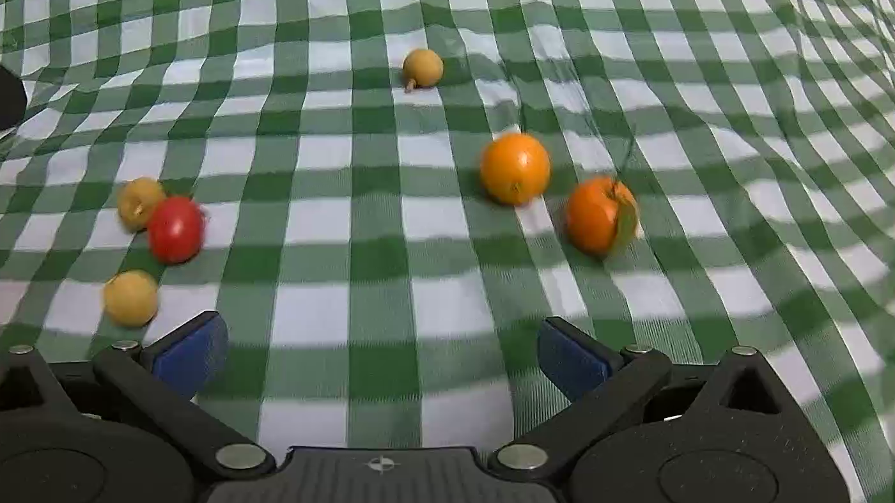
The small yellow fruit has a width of 3 centimetres.
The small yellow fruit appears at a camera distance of 32 centimetres.
